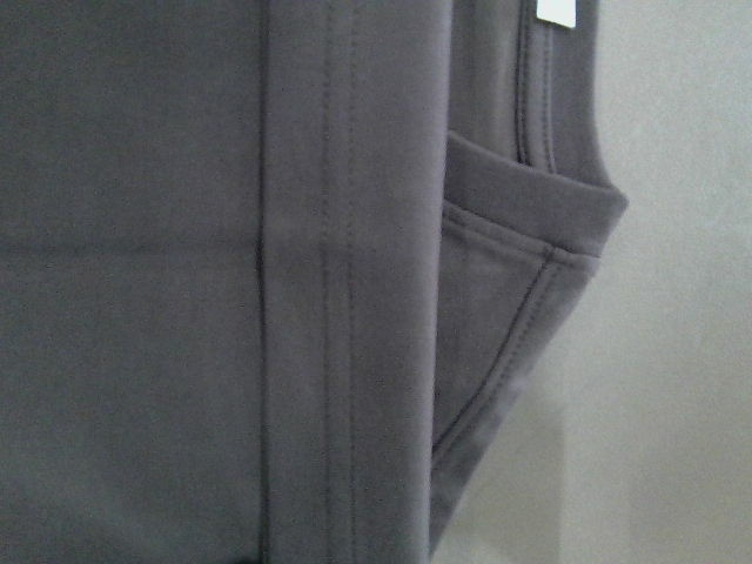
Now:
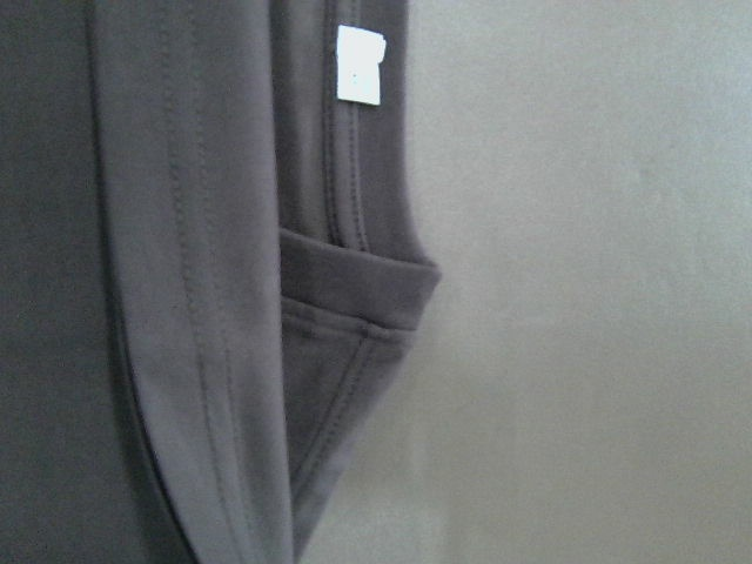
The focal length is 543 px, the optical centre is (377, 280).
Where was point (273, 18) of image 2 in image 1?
out of view
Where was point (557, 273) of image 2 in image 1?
out of view
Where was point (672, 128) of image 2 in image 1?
out of view
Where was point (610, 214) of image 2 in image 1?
out of view
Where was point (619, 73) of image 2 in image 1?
out of view
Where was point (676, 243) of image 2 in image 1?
out of view
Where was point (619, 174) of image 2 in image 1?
out of view
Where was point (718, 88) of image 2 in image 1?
out of view
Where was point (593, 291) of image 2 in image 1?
out of view
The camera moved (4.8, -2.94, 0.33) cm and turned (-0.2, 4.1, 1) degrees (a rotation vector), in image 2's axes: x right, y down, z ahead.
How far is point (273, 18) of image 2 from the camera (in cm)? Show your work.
Same point in image 1: out of view, so can't triangulate
Depth by eye: about 13.8 cm
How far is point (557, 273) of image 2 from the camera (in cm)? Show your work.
Same point in image 1: out of view, so can't triangulate
Depth by eye: about 16.9 cm
